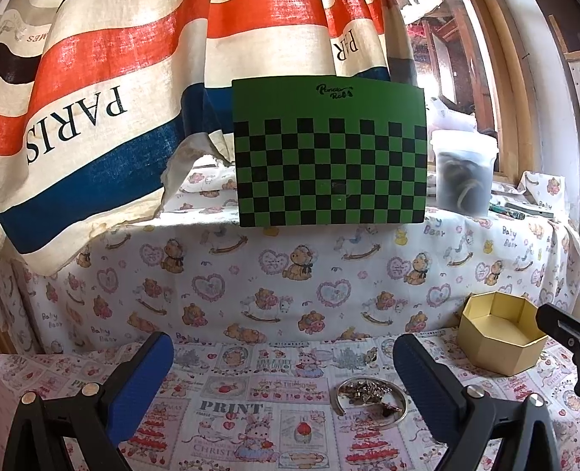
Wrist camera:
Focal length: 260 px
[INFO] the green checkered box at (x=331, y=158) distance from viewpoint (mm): 213
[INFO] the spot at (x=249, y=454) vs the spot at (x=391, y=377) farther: spot at (x=391, y=377)
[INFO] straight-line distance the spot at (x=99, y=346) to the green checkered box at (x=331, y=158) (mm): 379
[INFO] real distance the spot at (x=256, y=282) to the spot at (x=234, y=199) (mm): 142
